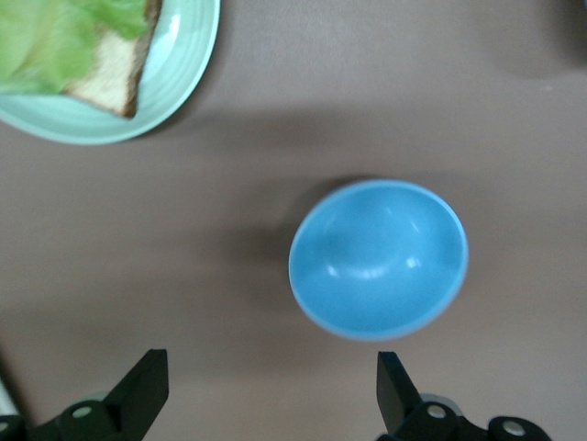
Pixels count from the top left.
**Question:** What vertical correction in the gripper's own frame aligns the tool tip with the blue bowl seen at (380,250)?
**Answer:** up by 2.8 centimeters

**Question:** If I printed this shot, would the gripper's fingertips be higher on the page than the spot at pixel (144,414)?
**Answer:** yes

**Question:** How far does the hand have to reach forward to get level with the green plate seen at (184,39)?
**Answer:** 9.6 centimeters

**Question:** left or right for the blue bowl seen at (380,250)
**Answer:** right

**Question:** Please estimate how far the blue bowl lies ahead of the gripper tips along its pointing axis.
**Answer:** 14.4 centimeters

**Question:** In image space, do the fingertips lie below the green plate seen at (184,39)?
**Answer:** yes

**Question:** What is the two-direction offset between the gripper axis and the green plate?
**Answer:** left by 6.7 centimeters; up by 18.3 centimeters

